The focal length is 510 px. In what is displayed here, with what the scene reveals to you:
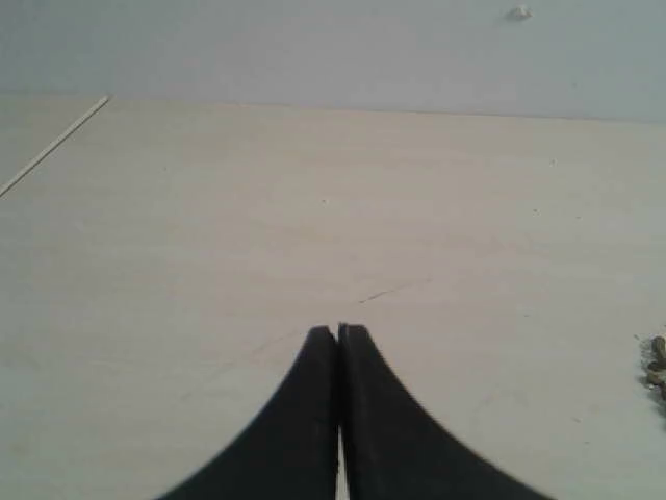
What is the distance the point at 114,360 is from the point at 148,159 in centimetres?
29.4

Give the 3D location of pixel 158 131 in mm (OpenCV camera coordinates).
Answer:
(-216, -119, 644)

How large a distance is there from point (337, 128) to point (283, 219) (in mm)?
213

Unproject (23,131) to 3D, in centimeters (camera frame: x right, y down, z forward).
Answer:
(-37.9, -11.7, 63.8)

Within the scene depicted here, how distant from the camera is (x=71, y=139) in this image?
624 millimetres

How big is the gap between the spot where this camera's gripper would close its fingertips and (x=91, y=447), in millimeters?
244

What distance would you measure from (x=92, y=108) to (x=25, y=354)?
43.9cm

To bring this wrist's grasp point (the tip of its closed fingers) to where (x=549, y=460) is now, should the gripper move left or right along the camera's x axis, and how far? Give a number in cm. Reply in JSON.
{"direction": "right", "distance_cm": 12.1}

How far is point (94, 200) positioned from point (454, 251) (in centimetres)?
35.2

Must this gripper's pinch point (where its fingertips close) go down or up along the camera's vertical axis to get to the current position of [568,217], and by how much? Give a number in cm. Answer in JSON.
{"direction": "up", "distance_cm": 4.1}

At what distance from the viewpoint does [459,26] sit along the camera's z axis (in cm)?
62.2

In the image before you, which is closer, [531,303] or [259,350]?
[259,350]

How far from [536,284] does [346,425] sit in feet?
1.161

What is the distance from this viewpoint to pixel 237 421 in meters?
0.310

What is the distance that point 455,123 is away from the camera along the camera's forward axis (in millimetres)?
668

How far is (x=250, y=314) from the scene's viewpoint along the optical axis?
384 mm

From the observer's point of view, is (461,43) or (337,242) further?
(461,43)

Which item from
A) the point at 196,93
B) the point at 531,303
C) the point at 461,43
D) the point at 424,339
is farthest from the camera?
the point at 196,93

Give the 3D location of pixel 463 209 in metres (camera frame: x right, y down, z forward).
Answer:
(0.129, -0.017, 0.501)

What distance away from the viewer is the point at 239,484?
0.061 meters

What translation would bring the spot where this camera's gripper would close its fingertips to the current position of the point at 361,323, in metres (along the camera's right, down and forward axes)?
(0.021, 0.039, 0.256)

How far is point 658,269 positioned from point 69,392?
0.453 metres

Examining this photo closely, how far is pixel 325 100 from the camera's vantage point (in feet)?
2.297

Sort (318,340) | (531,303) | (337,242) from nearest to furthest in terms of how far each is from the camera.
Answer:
(318,340) < (531,303) < (337,242)

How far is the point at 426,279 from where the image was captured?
41.6cm

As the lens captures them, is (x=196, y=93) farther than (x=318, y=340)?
Yes

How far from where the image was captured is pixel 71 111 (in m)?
0.690
